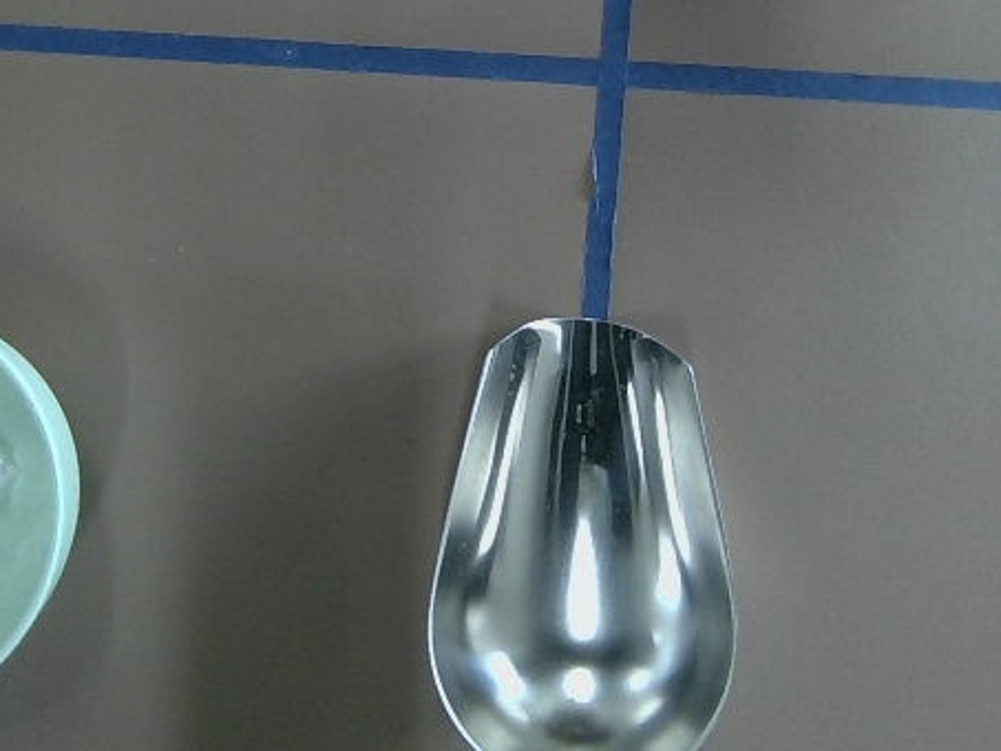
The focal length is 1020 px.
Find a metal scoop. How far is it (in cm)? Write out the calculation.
Position in the image: (580, 595)
Edge pixels: (440, 544), (723, 544)
Apparent size = 723 - 440 = 283 px
Physical size: about 9.6 cm
Depth = focal length * physical size / apparent size = 1020 * 9.6 / 283 = 34.6 cm
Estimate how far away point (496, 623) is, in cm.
33.7
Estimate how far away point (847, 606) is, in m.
0.359
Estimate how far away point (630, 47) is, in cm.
37.1
